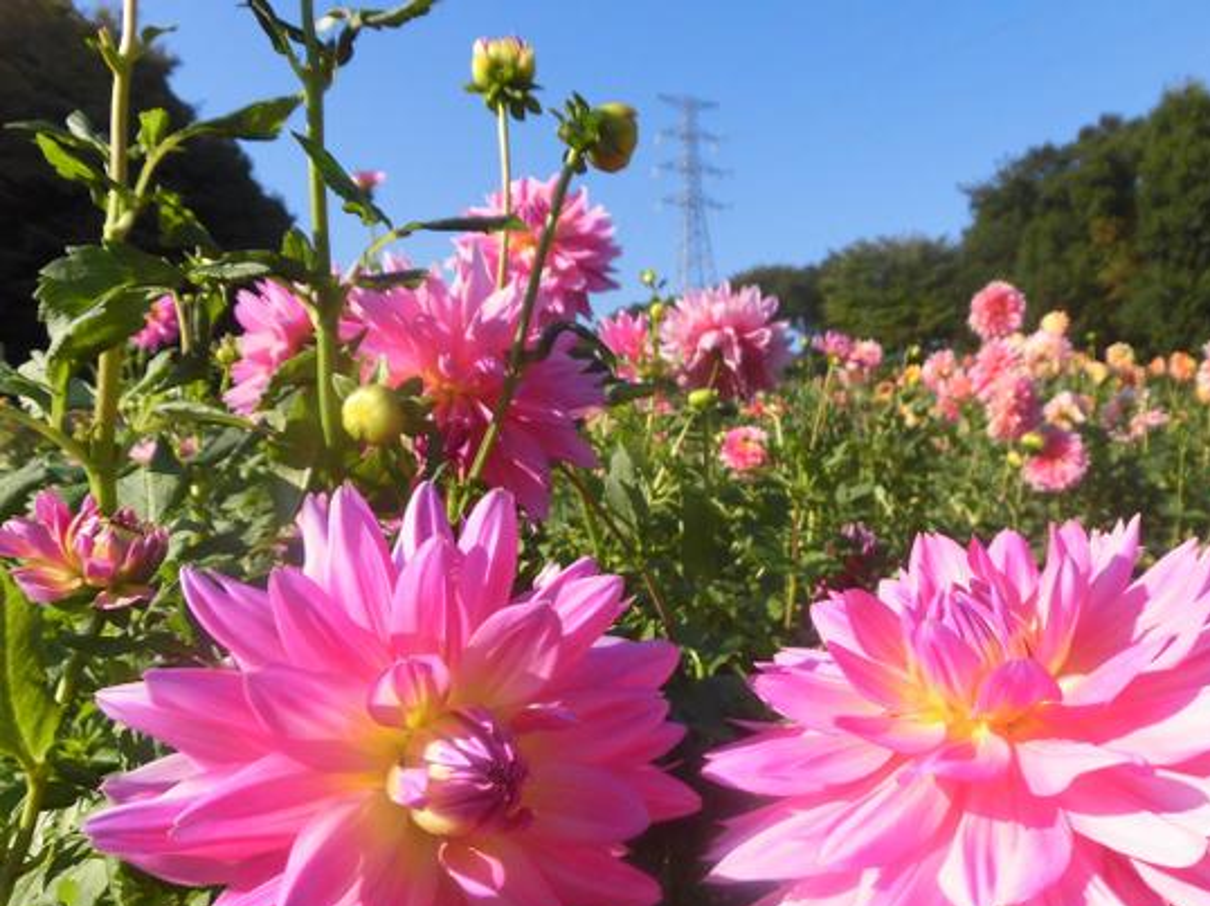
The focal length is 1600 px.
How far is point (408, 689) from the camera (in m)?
0.60
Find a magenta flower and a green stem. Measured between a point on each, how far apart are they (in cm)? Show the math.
Magenta flower: at (475, 376), depth: about 80.2 cm
Green stem: at (522, 322), depth: about 76.6 cm
Offset across the image: about 3.6 cm
Depth offset = 80.2 - 76.6 = 3.6 cm
Distance = sqrt(offset across the image^2 + depth offset^2) = sqrt(3.6^2 + 3.6^2) = 5.1 cm
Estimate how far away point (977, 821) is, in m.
0.61
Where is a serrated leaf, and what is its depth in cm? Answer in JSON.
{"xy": [250, 120], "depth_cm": 73.5}
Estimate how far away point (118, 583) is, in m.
0.71
